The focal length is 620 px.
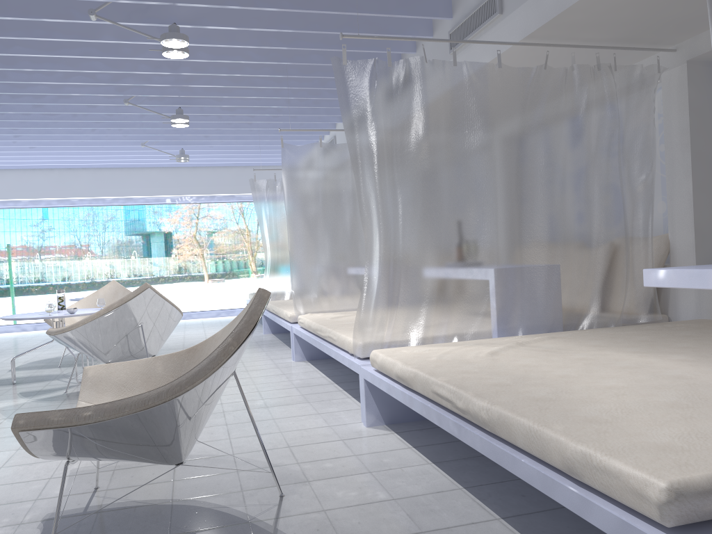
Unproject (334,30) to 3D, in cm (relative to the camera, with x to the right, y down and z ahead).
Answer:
(-16, -168, 437)

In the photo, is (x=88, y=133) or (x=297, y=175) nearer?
(x=297, y=175)

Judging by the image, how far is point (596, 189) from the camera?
349 cm

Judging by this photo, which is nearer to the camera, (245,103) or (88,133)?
(245,103)

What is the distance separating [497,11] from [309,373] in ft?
9.14

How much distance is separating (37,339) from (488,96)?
714 cm

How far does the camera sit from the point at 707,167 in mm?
3600

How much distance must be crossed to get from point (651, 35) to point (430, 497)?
2830 millimetres

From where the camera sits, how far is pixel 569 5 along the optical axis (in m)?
2.97

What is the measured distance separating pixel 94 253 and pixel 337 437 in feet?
31.2

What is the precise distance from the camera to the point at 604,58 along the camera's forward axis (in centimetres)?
382

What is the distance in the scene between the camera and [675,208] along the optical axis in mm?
3702

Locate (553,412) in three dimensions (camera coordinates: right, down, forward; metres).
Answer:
(0.54, 0.39, 1.67)

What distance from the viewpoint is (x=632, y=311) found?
11.9ft

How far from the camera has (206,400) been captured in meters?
1.92

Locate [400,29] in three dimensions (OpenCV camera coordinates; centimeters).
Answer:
(32, -173, 450)

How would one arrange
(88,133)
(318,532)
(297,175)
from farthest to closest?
(88,133) → (297,175) → (318,532)

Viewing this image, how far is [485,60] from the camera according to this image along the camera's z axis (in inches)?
150

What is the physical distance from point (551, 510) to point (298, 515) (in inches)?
32.5

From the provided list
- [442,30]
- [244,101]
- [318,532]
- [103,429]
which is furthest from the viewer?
[244,101]

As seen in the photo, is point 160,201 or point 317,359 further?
point 160,201

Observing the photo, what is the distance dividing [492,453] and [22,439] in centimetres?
131

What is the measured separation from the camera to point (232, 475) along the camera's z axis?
2.48 meters
